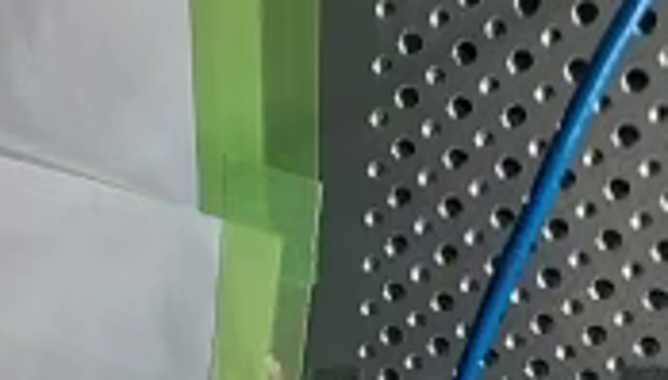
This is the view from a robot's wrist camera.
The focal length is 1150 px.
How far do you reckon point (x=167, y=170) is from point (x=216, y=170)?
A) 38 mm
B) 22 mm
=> B
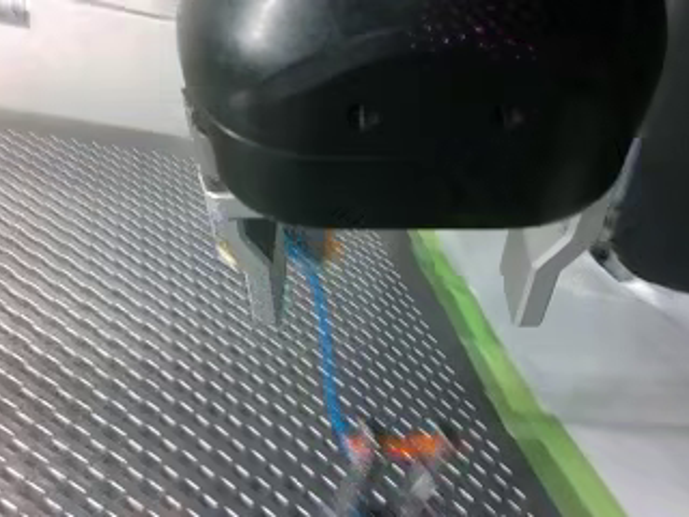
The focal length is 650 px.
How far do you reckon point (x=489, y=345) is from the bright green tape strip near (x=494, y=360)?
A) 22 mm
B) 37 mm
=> A
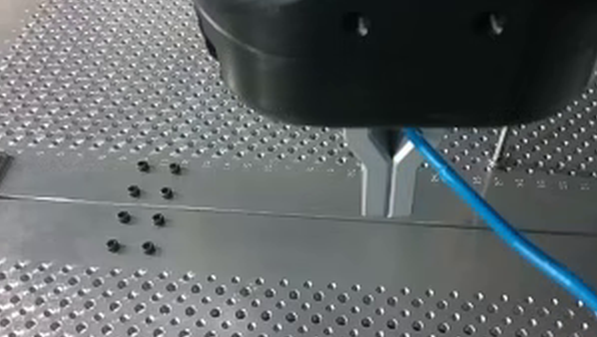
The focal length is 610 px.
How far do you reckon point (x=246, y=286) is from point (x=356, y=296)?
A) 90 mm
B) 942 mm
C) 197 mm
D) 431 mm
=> A
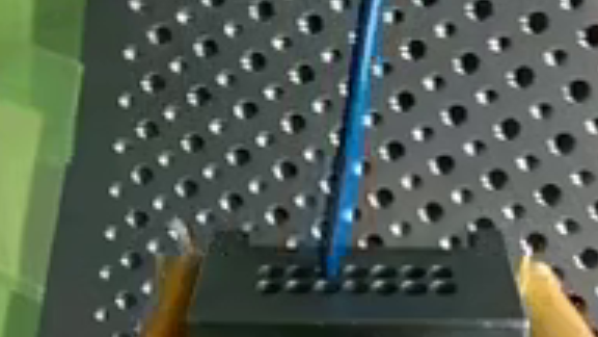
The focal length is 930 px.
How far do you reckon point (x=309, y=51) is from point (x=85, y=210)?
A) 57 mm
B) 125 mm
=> B
